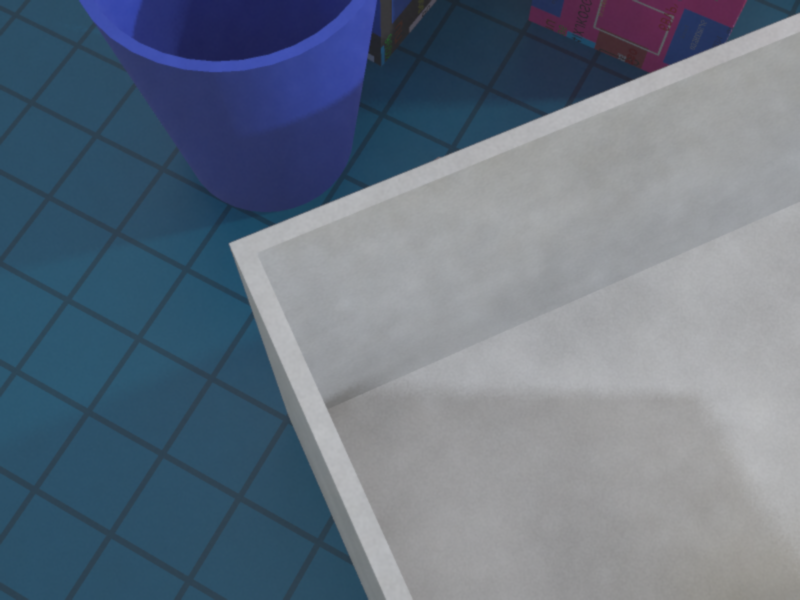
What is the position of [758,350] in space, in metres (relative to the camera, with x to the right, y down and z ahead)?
(0.110, 0.015, 0.315)

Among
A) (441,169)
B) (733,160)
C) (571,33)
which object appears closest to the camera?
(441,169)

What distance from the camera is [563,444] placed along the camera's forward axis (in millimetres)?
303

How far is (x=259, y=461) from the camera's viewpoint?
30.4 centimetres

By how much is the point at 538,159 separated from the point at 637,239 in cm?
8.8

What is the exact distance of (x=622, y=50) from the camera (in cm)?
35.3

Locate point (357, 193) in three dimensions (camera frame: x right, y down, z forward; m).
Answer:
(-0.008, -0.021, 0.203)

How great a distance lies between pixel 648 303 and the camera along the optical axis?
0.320 meters

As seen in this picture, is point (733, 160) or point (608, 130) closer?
point (608, 130)

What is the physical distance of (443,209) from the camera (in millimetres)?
218

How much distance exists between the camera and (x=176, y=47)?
0.319 metres

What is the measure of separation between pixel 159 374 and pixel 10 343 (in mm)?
48

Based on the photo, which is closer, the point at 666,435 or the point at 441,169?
the point at 441,169

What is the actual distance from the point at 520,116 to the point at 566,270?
8.0 cm

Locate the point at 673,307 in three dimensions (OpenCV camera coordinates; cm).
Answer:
(8.5, 0.2, 32.0)

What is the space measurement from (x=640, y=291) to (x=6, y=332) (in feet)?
0.650

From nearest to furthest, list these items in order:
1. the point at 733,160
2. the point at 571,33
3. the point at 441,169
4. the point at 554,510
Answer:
1. the point at 441,169
2. the point at 733,160
3. the point at 554,510
4. the point at 571,33

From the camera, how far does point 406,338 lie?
28.1cm

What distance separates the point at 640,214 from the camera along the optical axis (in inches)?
10.87

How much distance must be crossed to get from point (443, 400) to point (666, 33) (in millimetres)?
141

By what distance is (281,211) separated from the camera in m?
0.335

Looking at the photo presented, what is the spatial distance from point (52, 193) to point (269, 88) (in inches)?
4.64
